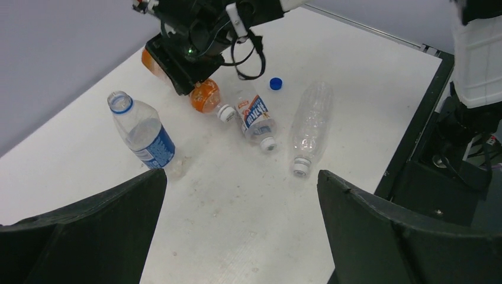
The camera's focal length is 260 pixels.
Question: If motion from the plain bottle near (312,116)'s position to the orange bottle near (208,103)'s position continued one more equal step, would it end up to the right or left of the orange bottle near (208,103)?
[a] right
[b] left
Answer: [b]

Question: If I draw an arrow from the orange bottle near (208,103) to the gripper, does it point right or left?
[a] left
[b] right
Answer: [b]

